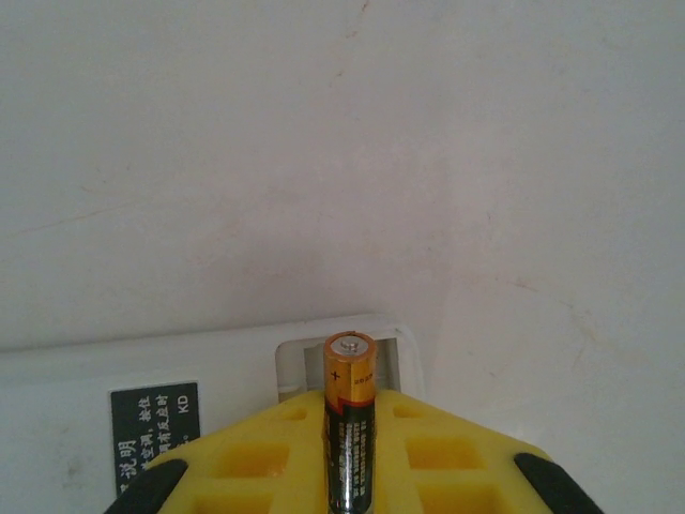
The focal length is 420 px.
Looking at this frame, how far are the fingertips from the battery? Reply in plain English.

The separation between the fingertips and the battery measures 18 millimetres.

